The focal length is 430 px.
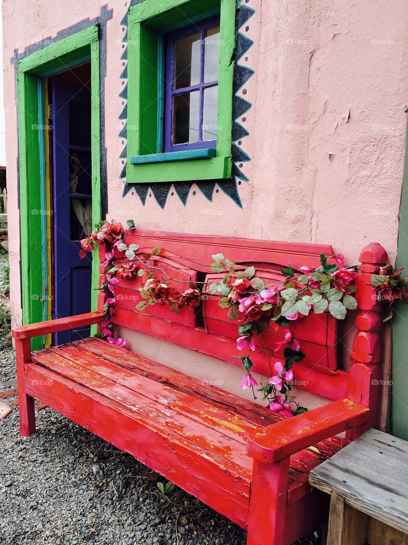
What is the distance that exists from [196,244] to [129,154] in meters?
0.91

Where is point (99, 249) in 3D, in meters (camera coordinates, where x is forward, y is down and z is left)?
(3.13, -0.17, 0.77)

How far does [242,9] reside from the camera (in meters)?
2.25

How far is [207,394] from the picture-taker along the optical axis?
227 centimetres

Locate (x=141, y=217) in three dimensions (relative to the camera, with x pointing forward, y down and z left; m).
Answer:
(2.96, -0.38, 0.43)

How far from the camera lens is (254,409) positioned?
2.11 m

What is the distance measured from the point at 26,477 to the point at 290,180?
7.18ft

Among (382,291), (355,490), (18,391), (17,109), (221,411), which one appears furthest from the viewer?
(17,109)

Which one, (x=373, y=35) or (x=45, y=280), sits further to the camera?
(x=45, y=280)

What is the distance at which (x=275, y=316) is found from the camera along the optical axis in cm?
191

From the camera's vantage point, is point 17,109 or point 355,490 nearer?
point 355,490

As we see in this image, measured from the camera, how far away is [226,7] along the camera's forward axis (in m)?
2.29

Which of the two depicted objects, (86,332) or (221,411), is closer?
(221,411)

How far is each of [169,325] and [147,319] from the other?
8.8 inches

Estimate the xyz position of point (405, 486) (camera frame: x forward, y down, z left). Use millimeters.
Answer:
(1355, 676, -638)

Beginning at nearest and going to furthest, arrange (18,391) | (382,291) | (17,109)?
(382,291)
(18,391)
(17,109)

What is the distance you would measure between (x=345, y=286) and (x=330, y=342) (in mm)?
282

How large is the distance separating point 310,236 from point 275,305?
15.1 inches

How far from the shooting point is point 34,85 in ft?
12.9

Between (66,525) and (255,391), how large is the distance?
1.13 metres

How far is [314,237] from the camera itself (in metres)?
2.04

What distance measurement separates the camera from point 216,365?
2.50 metres

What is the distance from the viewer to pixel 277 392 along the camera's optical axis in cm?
219
